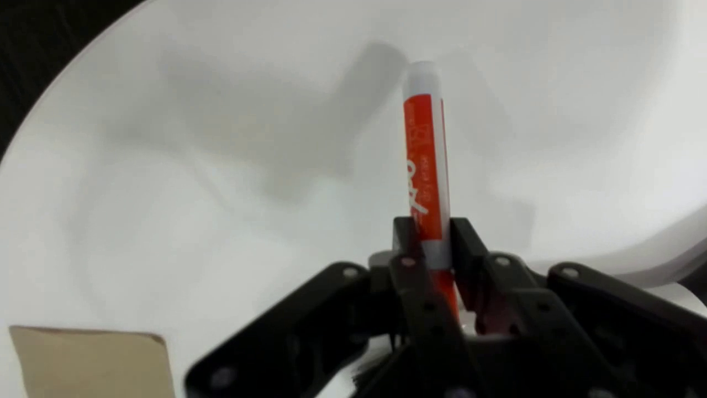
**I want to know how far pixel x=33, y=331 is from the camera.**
269 mm.

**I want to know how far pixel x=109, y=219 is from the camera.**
238 mm.

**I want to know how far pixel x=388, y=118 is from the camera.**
212 mm.

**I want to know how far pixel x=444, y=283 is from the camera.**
153 mm.

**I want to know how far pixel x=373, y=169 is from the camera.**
222 mm.

